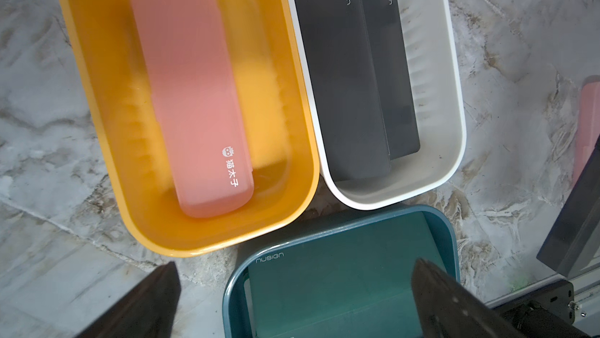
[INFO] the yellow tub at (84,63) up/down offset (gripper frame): 54 mm up
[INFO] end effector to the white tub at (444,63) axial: 200 mm
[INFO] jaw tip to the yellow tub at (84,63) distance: 200 mm
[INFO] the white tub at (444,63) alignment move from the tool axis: 158 mm to the right and 38 mm up
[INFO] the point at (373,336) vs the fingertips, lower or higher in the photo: lower
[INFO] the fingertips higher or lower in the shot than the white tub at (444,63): lower
